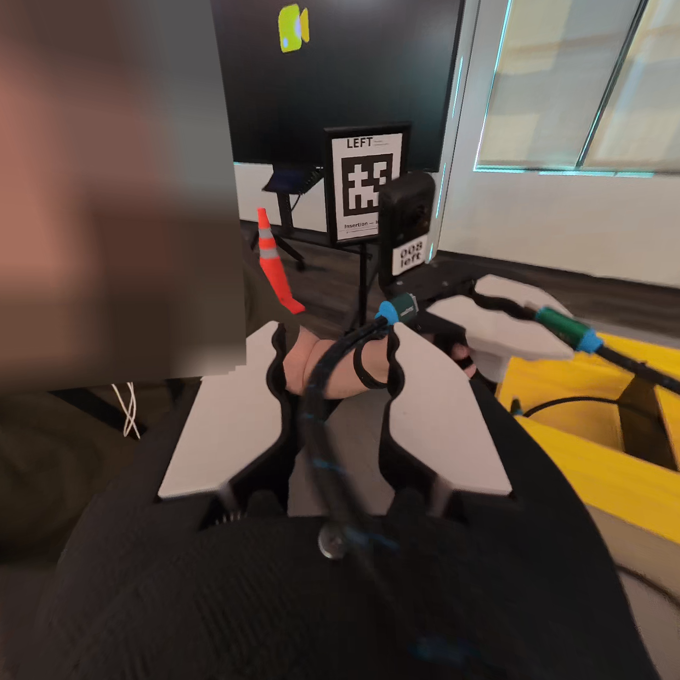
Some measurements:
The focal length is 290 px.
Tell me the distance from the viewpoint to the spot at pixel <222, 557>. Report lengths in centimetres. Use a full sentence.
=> In this image, the depth of the spot at pixel <222, 557> is roughly 4.8 cm.
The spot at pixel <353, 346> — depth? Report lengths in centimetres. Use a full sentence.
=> The distance from the camera to the spot at pixel <353, 346> is 14.4 cm.
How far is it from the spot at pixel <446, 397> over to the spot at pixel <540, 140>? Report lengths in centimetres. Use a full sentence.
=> From the spot at pixel <446, 397> to the spot at pixel <540, 140> it is 289.9 cm.
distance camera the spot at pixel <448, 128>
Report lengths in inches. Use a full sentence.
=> The camera sees the spot at pixel <448, 128> at a depth of 85.4 in.
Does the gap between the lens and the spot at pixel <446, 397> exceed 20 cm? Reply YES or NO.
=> NO.
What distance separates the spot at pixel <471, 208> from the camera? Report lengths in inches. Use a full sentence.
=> The estimated depth of the spot at pixel <471, 208> from the camera is 99.0 in.
